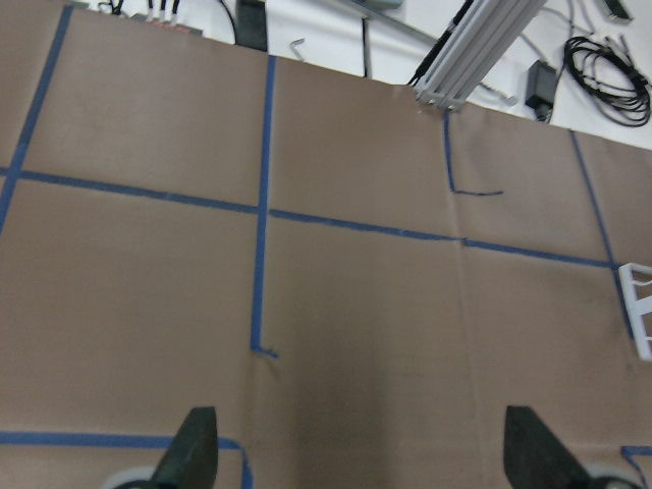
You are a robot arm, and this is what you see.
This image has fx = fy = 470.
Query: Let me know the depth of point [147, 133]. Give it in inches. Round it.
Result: 20
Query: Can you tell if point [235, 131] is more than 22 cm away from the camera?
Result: yep
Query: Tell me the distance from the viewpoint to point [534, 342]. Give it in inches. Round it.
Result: 22
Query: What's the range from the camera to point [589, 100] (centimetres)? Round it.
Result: 94
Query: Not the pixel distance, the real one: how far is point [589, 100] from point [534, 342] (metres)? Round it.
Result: 0.62
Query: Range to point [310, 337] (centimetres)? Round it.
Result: 47
